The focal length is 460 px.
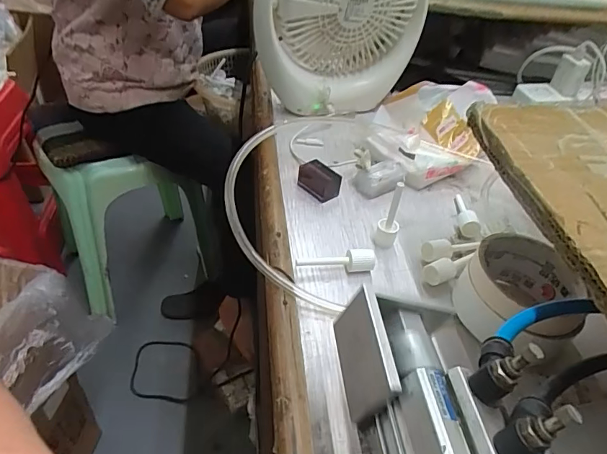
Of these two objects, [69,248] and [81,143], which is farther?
[69,248]

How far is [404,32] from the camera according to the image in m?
0.553

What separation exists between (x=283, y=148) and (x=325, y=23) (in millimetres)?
145

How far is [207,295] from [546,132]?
3.387ft

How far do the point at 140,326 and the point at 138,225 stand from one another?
413 millimetres

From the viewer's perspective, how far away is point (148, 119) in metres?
0.893

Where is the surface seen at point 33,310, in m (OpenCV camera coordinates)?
(-0.351, 0.108, 0.595)

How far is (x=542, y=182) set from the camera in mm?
257

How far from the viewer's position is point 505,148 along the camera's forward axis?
0.917ft

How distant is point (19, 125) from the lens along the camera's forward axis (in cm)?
111.6

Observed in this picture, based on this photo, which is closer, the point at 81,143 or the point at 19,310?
the point at 19,310

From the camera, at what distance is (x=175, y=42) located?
88.7 cm

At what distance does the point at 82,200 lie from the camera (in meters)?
0.988

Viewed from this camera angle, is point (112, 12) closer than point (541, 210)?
No

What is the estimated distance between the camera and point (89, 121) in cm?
93.1

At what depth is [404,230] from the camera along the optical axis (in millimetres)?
434

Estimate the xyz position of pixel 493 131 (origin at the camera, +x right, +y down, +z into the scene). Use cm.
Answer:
(12.3, -6.2, 29.6)

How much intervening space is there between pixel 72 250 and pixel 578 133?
1333mm

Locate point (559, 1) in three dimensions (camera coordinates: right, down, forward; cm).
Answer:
(34.3, -30.3, 61.5)

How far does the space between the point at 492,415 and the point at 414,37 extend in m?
0.484

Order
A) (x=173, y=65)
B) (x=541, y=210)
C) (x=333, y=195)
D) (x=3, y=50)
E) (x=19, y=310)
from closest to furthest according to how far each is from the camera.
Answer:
(x=541, y=210), (x=333, y=195), (x=19, y=310), (x=173, y=65), (x=3, y=50)

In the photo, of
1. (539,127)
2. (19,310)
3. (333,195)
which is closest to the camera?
(539,127)

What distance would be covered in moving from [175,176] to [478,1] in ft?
2.089
